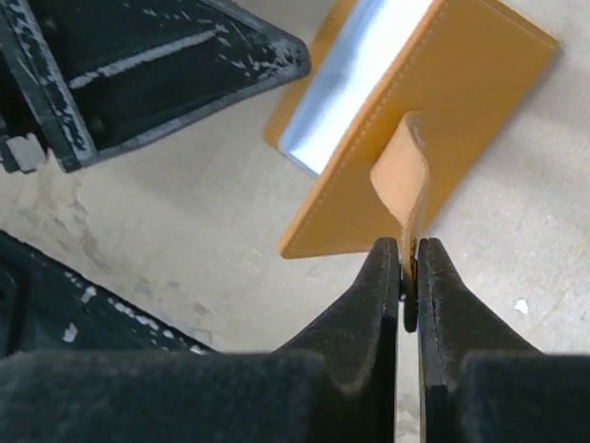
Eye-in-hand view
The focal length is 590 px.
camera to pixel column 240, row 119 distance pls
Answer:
0.277 meters
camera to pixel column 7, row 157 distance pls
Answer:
0.172 meters
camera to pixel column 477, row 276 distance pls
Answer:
0.241 meters
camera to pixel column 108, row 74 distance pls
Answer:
0.187 meters
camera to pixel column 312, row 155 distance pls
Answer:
0.260 meters
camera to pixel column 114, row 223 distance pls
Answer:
0.331 meters
